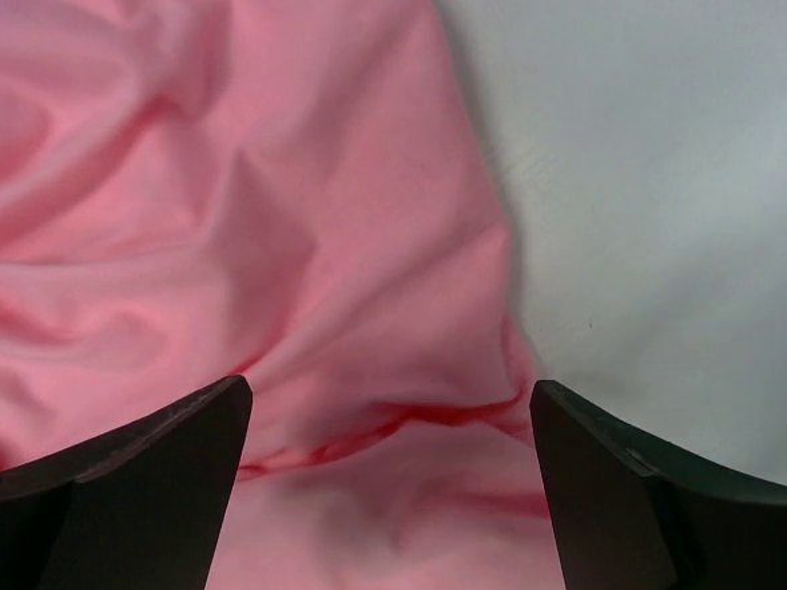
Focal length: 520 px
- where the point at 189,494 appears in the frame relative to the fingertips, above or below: Below
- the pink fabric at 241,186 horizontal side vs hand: Left
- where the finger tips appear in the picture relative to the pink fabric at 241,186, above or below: Below
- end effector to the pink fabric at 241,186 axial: 7.1 cm
